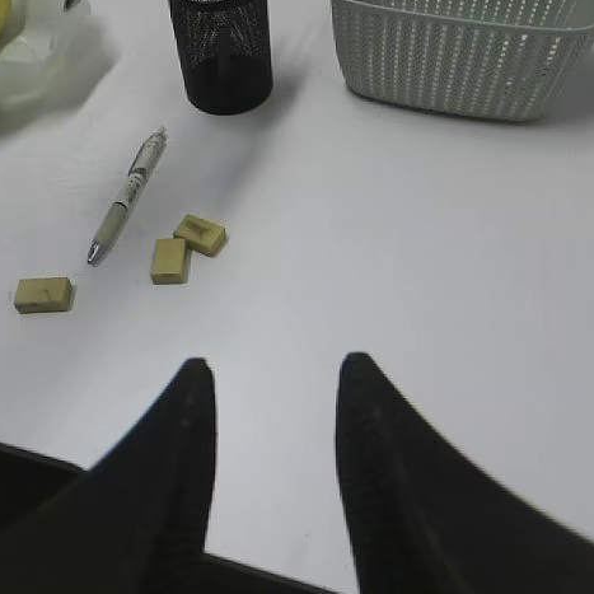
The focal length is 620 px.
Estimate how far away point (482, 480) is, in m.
0.079
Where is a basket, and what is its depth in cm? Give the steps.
Location: (466, 55)
Edge pixels: (338, 57), (580, 57)
Size in pixels = 580 − 338 = 242 px
Physical size ≈ 17.0 cm
Depth = focal length × physical size ÷ size in pixels = 620 × 17.0 ÷ 242 = 43.6 cm
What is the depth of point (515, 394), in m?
0.342
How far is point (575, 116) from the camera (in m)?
0.481
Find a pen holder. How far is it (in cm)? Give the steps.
Location: (220, 29)
Edge pixels: (180, 56), (270, 49)
Size in pixels = √((270 − 180)² + (56 − 49)²) = 90 px
Physical size ≈ 7.0 cm
Depth = focal length × physical size ÷ size in pixels = 620 × 7.0 ÷ 90 = 48.2 cm
